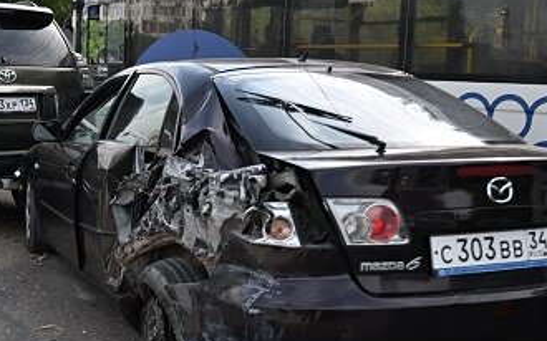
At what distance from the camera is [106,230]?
4.11 metres

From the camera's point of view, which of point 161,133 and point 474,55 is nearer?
point 161,133

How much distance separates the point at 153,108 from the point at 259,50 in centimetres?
510

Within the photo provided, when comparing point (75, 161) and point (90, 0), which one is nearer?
point (75, 161)

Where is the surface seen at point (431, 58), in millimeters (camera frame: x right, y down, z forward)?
(1397, -1007, 7164)

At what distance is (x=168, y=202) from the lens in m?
3.50

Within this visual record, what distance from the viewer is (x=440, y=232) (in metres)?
2.95

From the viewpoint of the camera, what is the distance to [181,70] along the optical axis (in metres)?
3.94

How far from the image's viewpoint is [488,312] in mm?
2966

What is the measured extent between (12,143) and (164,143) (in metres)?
3.30

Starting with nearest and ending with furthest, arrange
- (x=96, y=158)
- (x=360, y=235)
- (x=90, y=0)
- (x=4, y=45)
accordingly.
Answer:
(x=360, y=235) → (x=96, y=158) → (x=4, y=45) → (x=90, y=0)

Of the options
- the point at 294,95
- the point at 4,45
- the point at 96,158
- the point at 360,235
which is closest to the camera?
the point at 360,235

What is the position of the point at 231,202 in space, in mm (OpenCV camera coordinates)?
(-168, 125, 3044)

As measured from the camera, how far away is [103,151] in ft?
14.3

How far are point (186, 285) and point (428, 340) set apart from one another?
95cm

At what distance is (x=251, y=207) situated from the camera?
2.93m

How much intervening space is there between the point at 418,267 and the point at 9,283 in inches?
127

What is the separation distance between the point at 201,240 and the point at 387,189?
80 centimetres

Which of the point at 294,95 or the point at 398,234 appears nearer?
the point at 398,234

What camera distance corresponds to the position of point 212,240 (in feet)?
10.2

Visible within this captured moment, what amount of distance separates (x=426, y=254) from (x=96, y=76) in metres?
9.69

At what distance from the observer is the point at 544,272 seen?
3.16 metres

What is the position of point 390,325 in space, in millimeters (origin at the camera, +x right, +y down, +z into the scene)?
(398, 537, 2814)
